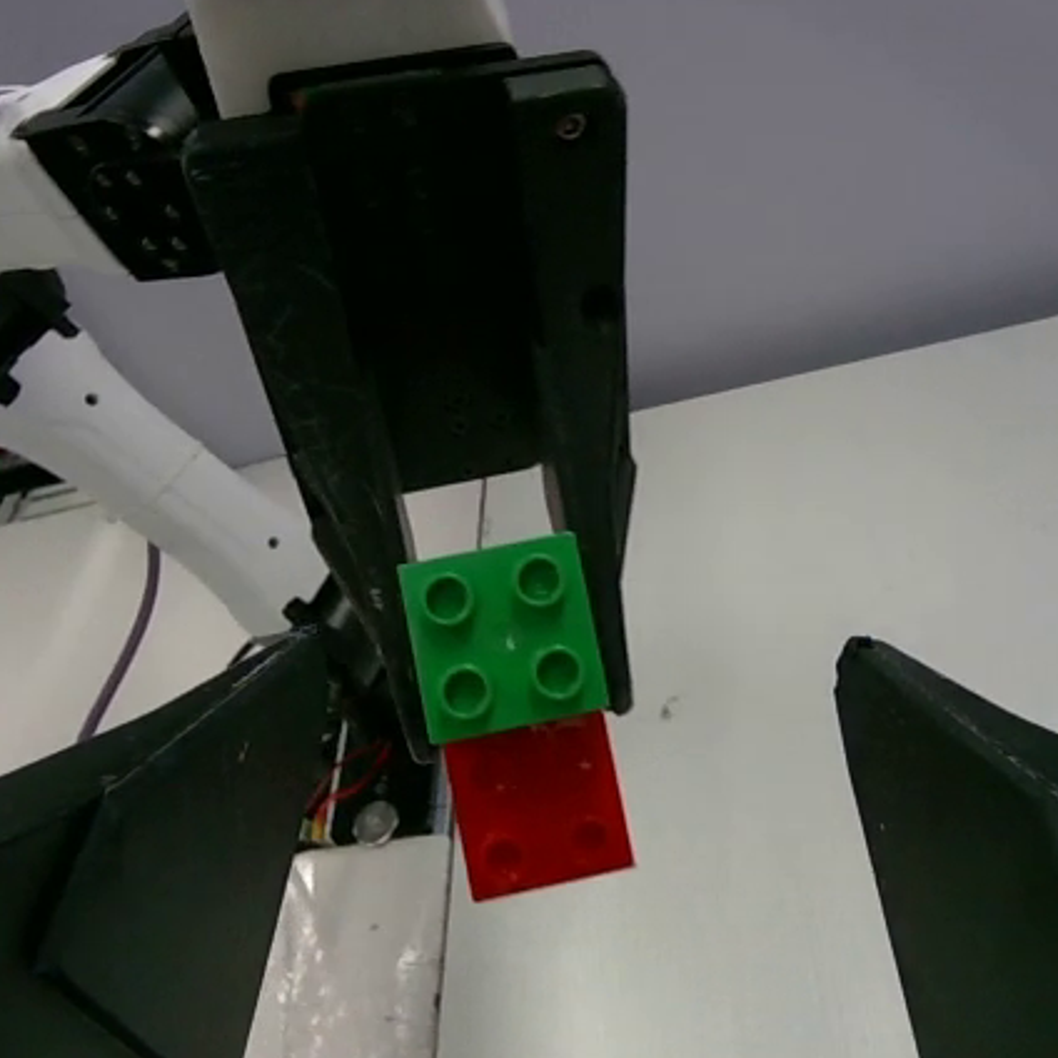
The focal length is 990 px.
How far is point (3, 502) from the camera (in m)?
1.010
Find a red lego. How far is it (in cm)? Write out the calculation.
Pixel: (540, 812)
Edges: (459, 823), (618, 789)
Span in the image = √((618 - 459)² + (823 - 789)²) = 163 px
True span ≈ 3.0 cm
Distance from the camera = focal length · true span / span in the image = 990 · 3.0 / 163 = 18.2 cm
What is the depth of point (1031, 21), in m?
0.614
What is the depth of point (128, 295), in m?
0.790
